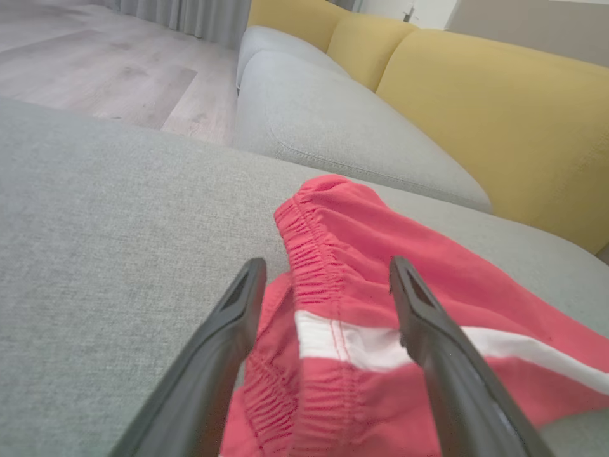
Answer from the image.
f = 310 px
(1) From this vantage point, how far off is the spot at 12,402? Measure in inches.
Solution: 4.2 in
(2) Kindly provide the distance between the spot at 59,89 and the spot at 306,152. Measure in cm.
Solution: 118.4 cm
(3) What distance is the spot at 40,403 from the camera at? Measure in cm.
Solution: 10.9 cm
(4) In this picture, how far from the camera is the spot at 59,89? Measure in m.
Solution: 1.199 m
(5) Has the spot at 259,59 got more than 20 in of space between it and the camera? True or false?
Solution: true
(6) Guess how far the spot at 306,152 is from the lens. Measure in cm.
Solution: 54.9 cm
